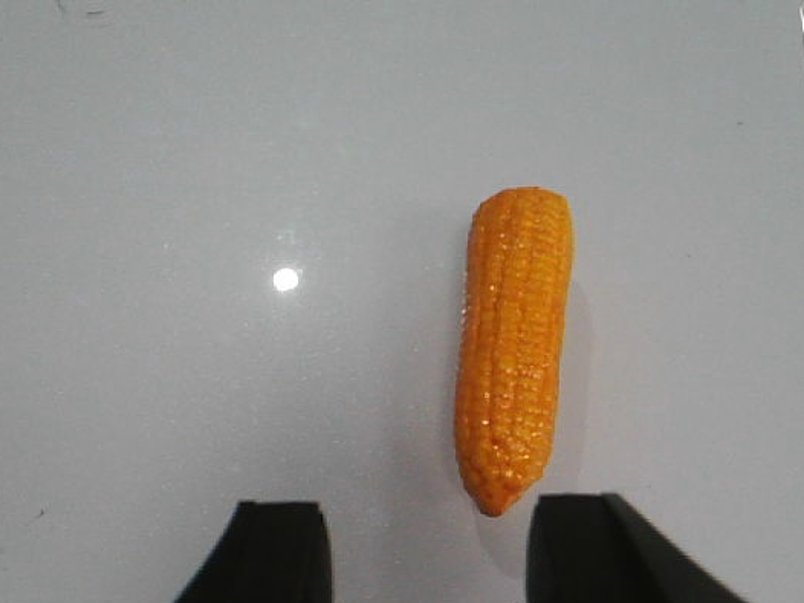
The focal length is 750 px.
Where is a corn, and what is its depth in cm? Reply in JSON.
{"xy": [518, 248], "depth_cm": 29.7}
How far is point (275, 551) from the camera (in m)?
0.096
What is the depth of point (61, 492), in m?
0.306
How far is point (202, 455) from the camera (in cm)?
31.1
